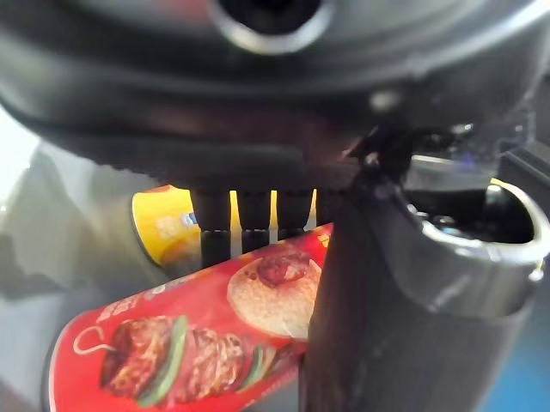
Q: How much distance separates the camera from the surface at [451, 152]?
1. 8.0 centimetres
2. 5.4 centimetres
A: 2.
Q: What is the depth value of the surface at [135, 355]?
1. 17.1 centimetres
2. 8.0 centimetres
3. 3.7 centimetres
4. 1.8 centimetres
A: 2.
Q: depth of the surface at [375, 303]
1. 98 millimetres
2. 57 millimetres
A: 2.
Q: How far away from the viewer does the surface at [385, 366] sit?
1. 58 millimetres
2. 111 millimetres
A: 1.
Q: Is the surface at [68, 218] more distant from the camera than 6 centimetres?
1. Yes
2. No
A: 1.
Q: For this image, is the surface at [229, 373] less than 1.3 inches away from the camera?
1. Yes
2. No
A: 2.
